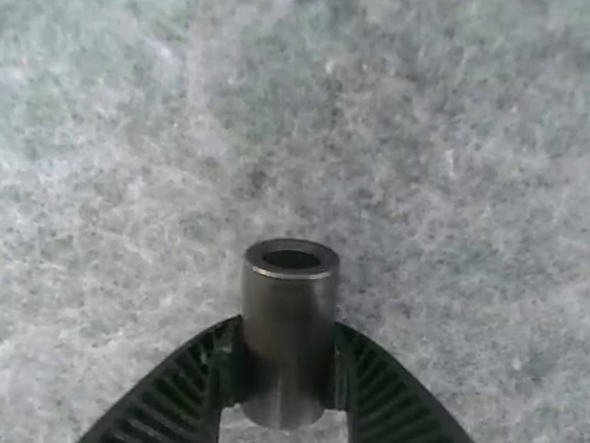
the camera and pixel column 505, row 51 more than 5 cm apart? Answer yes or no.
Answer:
Yes
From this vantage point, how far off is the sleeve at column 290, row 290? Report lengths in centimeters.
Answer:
The sleeve at column 290, row 290 sits about 10.3 cm away.
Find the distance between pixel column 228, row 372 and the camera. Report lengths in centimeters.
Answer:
Looks like 10.8 cm.
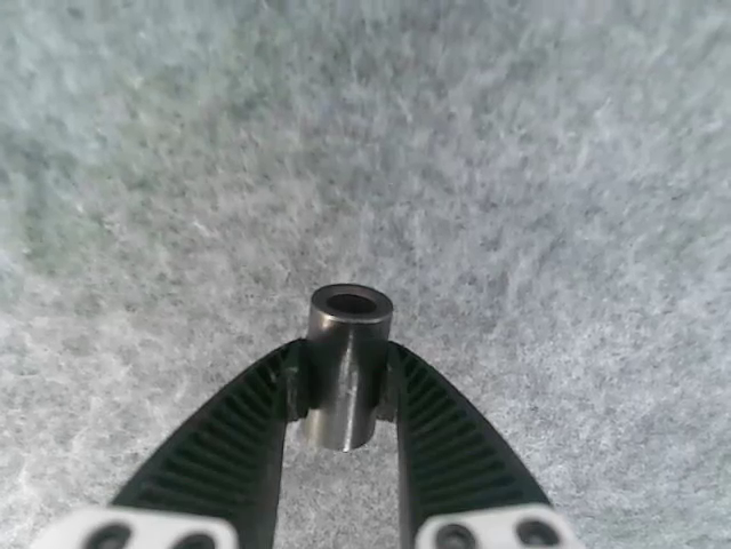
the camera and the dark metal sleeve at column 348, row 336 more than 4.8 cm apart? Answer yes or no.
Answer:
Yes
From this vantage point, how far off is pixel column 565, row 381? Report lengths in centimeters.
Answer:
Pixel column 565, row 381 sits about 15.2 cm away.
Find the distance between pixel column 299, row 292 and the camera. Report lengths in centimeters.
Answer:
Looks like 14.2 cm.
